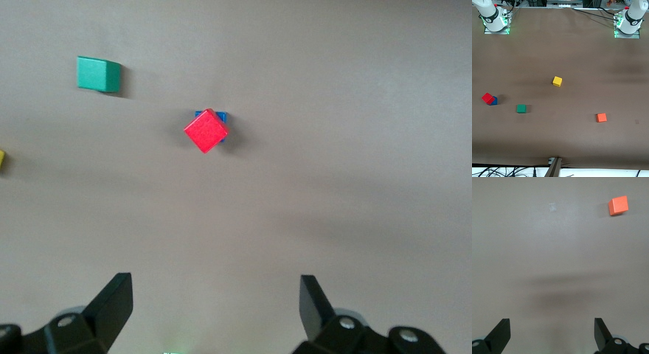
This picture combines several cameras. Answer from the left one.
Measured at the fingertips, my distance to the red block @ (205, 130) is 30cm.
